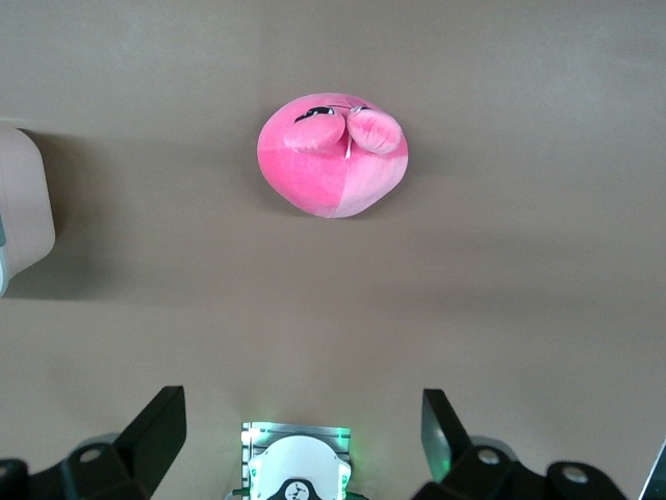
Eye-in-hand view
Q: In the hand cam, gripper up or down to aim squarely at the toy at pixel x=331, y=151?
(A) down
(B) up
A: B
Q: How far is the toy at pixel x=331, y=151 displaced sideways from the gripper fingers?
A: right 0.9 cm
Q: How far forward along the approach axis does the toy at pixel x=331, y=151 sit relative to the gripper's fingertips?
(A) 52.5 cm
(B) 26.4 cm
(C) 74.1 cm
(D) 37.2 cm
A: B
